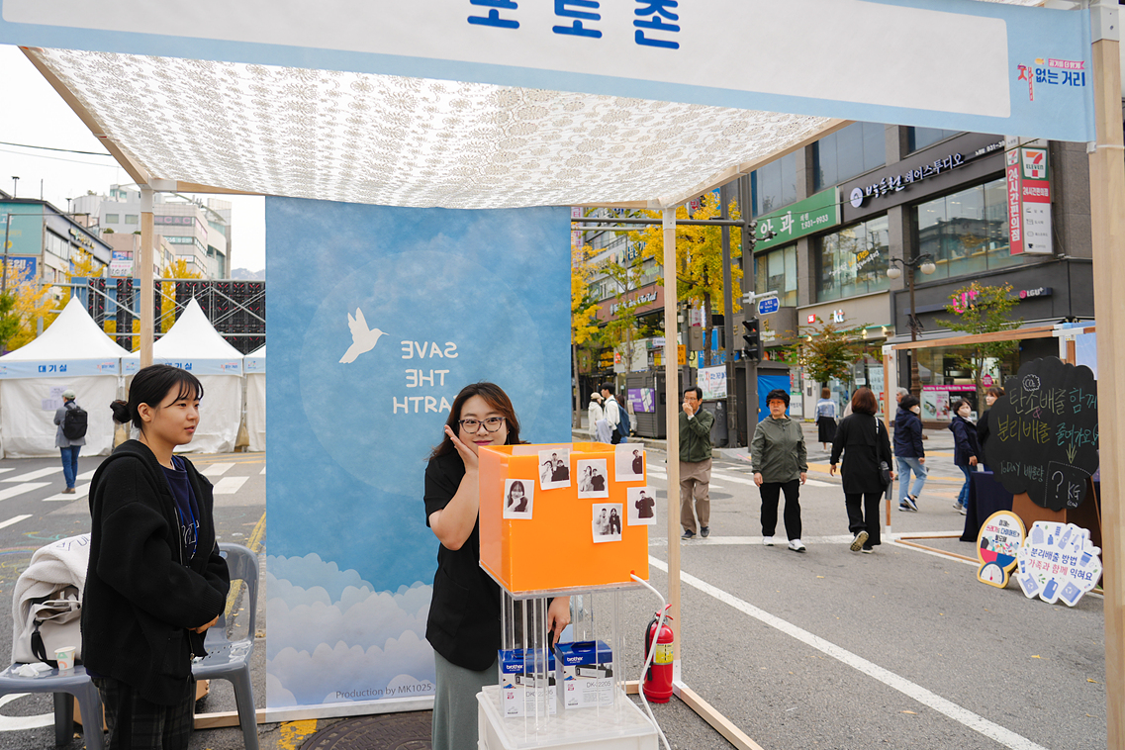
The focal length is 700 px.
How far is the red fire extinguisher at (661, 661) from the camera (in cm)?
276.0
